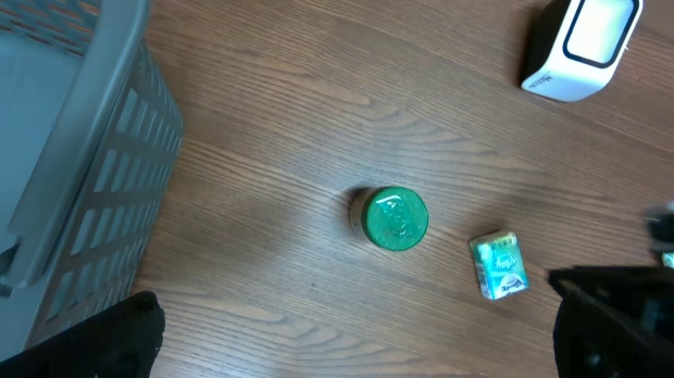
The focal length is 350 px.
(1) So how far is the surface at [252, 15] from the surface at [572, 163]? Answer in a sentence.
Solution: I get 46 cm.
(2) Need depth of the surface at [252, 15] from the camera. Answer in a sentence.
Solution: The surface at [252, 15] sits about 42 cm away.
(3) In terms of depth, which comes first from the camera: the surface at [474, 159] or the surface at [94, 275]? Answer in a sentence.
Solution: The surface at [94, 275] is closer.
(4) How far does the camera sit from the surface at [572, 163]? Answer in a sentence.
Solution: The camera is 48 cm from the surface at [572, 163].
(5) What depth does the camera see the surface at [346, 137] at? Tell me briefly.
Solution: 43 cm.
(6) Give me the range from the camera to the surface at [340, 123]. Answer in a sentence.
Solution: Its depth is about 43 cm.
